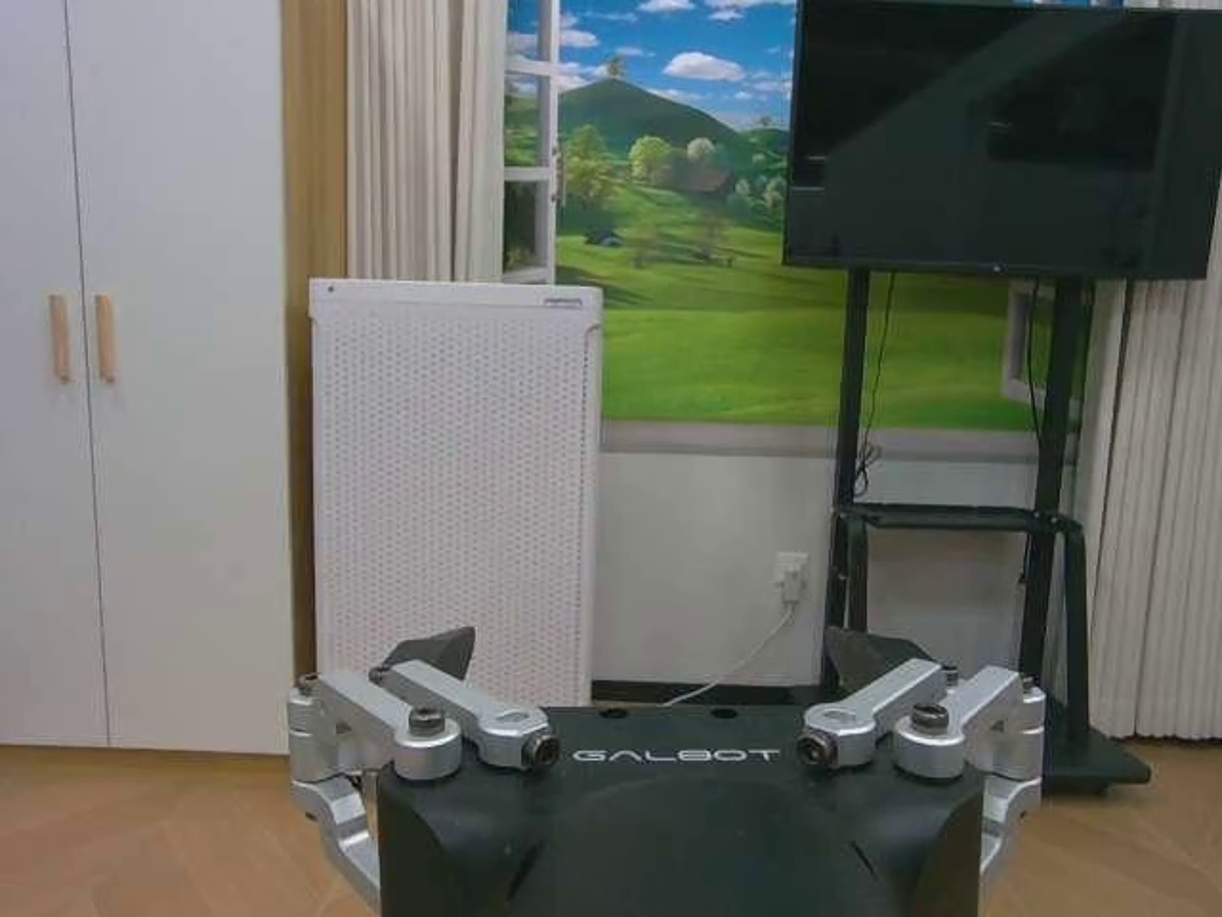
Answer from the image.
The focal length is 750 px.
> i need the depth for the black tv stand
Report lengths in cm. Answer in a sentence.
The depth of the black tv stand is 166.4 cm.
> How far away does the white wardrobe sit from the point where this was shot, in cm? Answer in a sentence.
Along the camera's viewing axis, the white wardrobe is 153.1 cm out.
